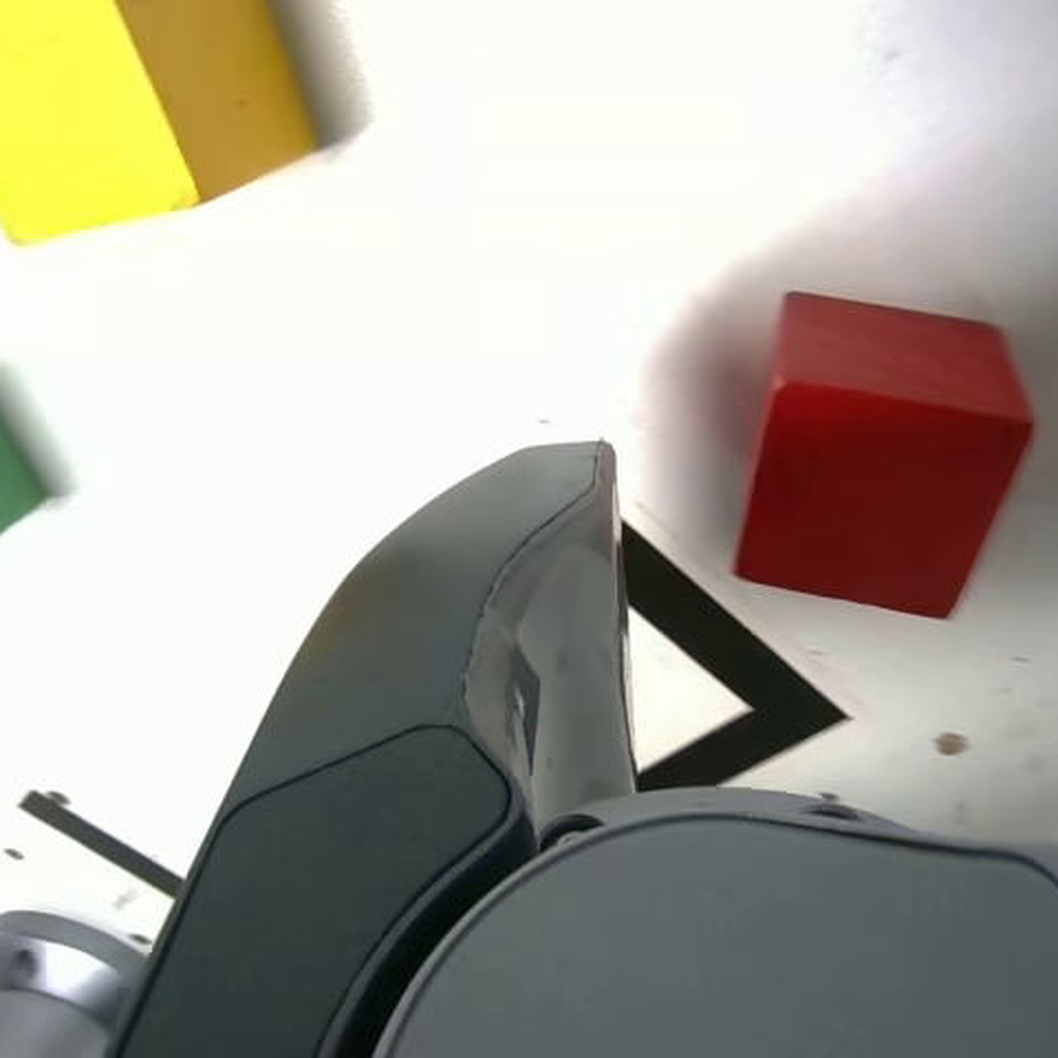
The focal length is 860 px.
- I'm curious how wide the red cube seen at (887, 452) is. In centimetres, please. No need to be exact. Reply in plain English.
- Measured across, the red cube seen at (887, 452) comes to 4 centimetres.
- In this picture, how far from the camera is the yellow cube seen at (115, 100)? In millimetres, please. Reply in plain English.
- In this image, the depth of the yellow cube seen at (115, 100) is roughly 126 millimetres.
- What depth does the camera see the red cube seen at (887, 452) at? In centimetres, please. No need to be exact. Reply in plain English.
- The red cube seen at (887, 452) sits 14 centimetres from the camera.
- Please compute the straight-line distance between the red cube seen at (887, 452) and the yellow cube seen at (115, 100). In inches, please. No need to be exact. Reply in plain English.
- A string stretched from the red cube seen at (887, 452) to the yellow cube seen at (115, 100) would measure 5 inches.
